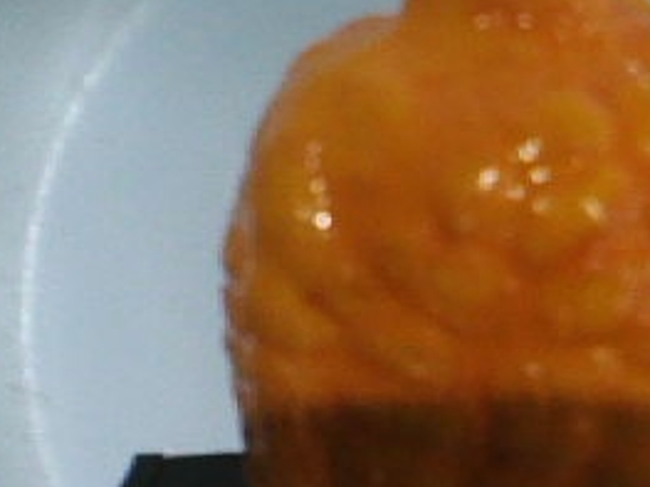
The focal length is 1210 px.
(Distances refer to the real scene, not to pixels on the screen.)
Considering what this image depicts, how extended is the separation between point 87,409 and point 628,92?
13.5 cm

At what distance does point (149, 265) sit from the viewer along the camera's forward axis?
19.1 cm

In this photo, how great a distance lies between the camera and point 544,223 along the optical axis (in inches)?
3.30

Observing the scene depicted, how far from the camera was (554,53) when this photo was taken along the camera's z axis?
0.283 feet

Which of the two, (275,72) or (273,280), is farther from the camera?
(275,72)

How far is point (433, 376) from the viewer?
0.292ft

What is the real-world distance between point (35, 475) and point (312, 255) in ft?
0.423

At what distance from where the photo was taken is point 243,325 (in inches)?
3.73

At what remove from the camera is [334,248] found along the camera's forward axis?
88 mm

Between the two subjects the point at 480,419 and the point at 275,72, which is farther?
the point at 275,72

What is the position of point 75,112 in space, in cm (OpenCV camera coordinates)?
(-3.7, -2.0, 18.7)

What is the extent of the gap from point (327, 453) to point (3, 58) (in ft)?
0.375

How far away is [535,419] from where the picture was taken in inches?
3.51

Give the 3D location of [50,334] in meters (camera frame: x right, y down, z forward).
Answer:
(-0.043, 0.014, 0.199)

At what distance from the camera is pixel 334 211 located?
0.088 m

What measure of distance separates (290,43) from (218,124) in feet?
0.056

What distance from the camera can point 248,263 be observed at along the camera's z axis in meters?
0.093

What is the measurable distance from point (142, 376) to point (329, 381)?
0.360 ft

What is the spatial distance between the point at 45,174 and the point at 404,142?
116mm

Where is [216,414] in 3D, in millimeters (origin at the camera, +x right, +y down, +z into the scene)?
(-17, 27, 194)
